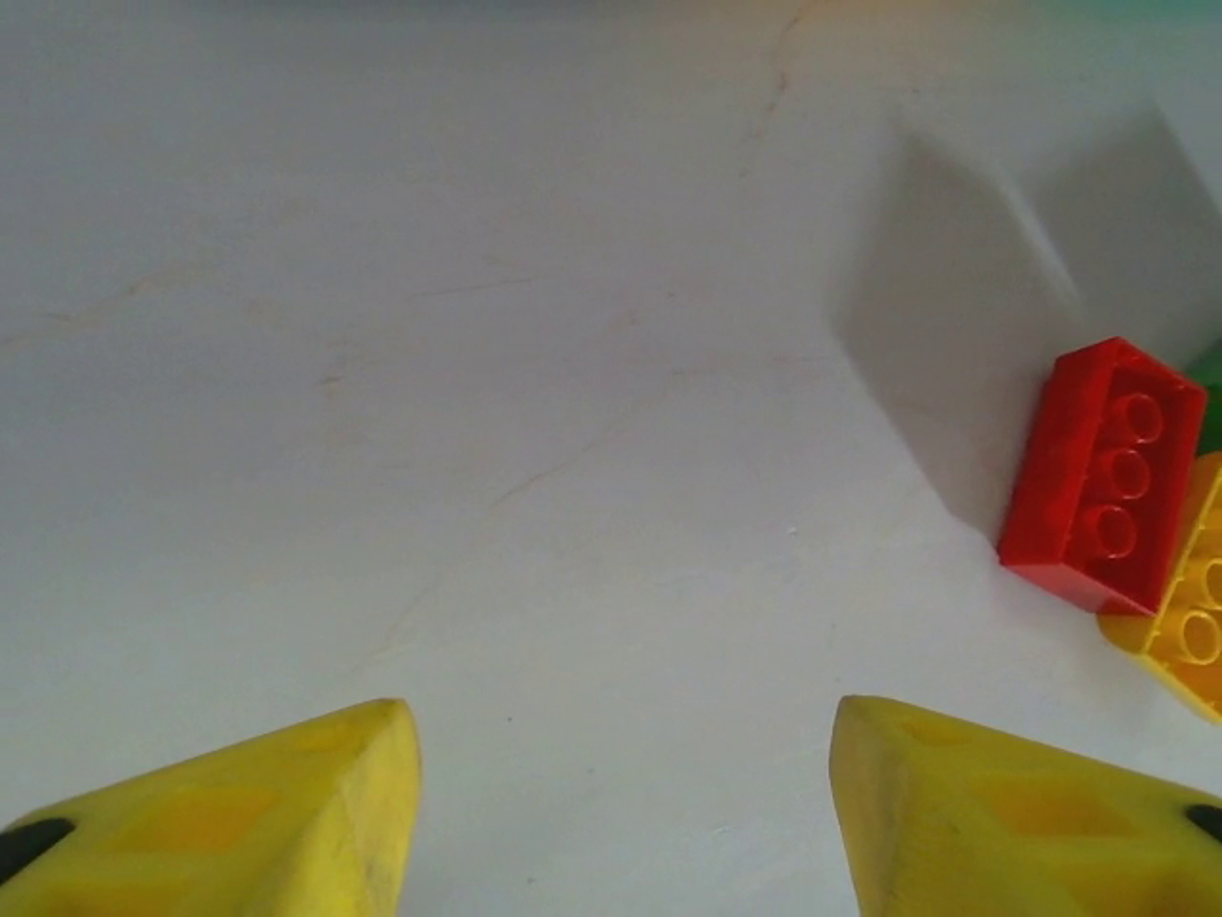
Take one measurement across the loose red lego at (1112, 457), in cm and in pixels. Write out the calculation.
Actual size: about 6.6 cm
Edge pixels: (1072, 600), (1142, 352)
Size in pixels = sqrt((1142 - 1072)^2 + (600 - 352)^2) = 258 px
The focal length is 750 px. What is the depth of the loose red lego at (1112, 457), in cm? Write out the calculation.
Depth = focal length * actual size / size in pixels = 750 * 6.6 / 258 = 19.2 cm
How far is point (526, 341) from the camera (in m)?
0.172
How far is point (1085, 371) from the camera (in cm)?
19.4
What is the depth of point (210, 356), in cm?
15.4
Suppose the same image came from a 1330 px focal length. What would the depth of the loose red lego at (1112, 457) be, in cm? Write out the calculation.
Depth = focal length * actual size / size in pixels = 1330 * 6.6 / 258 = 34.0 cm
